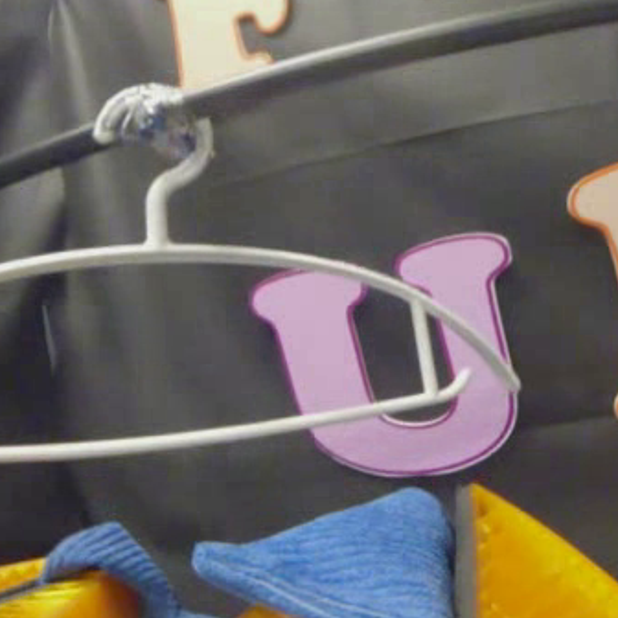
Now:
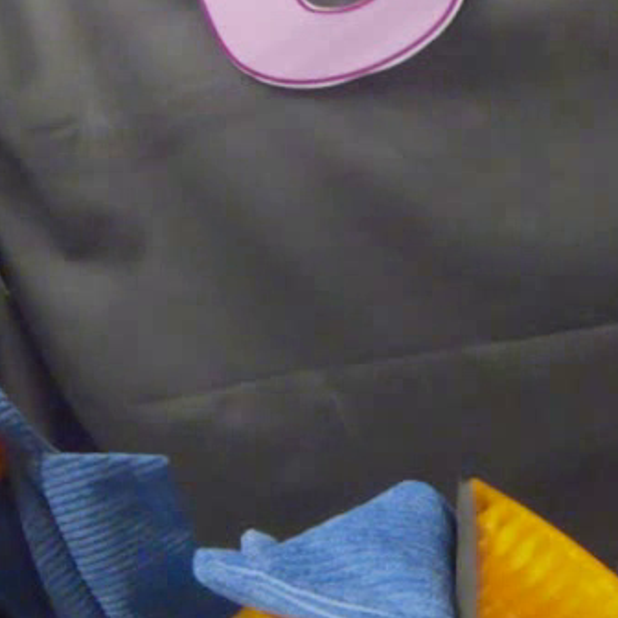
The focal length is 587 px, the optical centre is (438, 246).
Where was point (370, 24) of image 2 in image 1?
[431, 441]
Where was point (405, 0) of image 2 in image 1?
[462, 430]
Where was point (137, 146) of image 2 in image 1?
[229, 491]
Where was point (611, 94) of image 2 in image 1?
[611, 507]
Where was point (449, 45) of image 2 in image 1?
[493, 465]
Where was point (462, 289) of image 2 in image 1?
out of view
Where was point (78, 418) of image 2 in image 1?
out of view
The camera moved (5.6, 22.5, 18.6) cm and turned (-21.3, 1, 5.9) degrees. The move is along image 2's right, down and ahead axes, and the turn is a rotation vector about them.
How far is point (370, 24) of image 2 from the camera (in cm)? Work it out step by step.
Match in image 1: (431, 441)
Lens distortion: too large to triangulate
Depth ~ 48.0 cm
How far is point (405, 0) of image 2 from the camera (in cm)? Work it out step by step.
Match in image 1: (462, 430)
Lens distortion: too large to triangulate
Depth ~ 46.9 cm
